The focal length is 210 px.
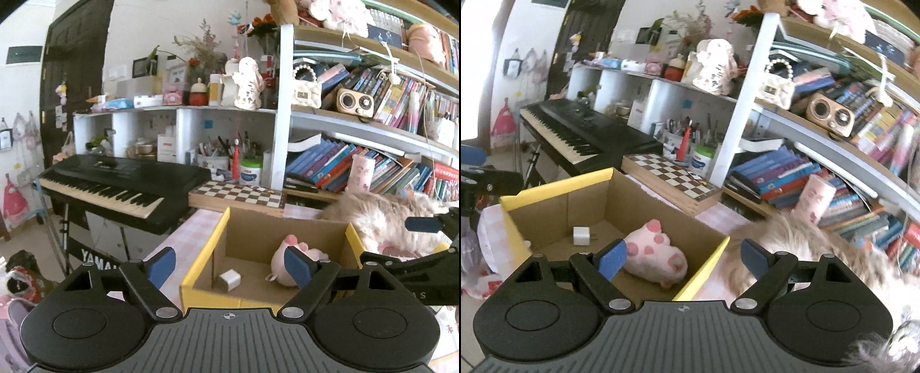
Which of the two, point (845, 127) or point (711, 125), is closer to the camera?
point (845, 127)

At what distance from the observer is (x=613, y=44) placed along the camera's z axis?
46.50 inches

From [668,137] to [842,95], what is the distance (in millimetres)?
677

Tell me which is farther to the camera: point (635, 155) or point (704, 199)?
point (635, 155)

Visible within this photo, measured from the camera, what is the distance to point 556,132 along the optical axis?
2.374 ft

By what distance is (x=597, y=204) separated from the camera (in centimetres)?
37.0

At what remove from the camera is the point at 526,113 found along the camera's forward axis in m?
0.86

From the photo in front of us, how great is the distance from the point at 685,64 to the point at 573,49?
1.49 m

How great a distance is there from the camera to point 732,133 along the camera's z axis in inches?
23.00

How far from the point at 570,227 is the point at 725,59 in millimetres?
603

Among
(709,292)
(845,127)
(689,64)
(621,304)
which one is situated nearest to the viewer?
(621,304)

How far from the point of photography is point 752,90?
0.52 m

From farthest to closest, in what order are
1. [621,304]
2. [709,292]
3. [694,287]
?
[709,292]
[694,287]
[621,304]

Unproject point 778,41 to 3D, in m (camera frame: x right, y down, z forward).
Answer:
(0.279, -0.440, 0.471)

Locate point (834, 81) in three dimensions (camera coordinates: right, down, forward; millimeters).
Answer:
(430, -312, 441)

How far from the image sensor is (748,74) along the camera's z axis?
20.13 inches

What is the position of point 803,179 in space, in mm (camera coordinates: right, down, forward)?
(359, -33, 567)

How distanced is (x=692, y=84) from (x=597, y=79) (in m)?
1.01

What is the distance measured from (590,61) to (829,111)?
1143 mm

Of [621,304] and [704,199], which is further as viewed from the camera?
[704,199]

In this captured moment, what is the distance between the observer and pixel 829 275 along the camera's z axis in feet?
0.23

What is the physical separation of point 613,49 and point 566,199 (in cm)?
135.4

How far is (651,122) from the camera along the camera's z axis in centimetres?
88.5
